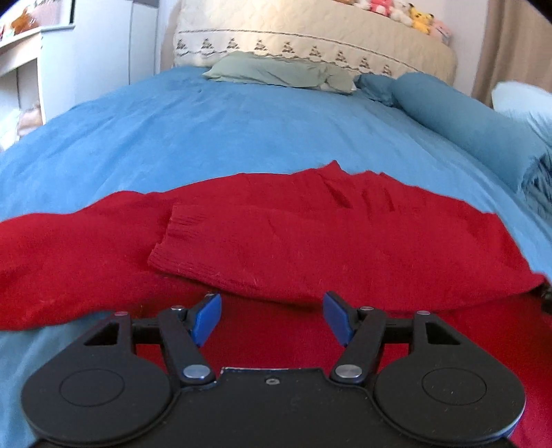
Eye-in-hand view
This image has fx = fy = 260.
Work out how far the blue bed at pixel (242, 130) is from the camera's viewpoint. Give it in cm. 40.9 centimeters from the camera.
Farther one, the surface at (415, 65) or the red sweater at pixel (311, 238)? The farther one is the surface at (415, 65).
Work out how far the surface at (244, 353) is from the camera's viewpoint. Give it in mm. It's 135 millimeters away.
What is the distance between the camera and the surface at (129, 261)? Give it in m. 0.165 meters, roughly.
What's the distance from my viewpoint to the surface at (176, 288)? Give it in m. About 0.156 meters from the camera.
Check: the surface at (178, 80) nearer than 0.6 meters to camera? no
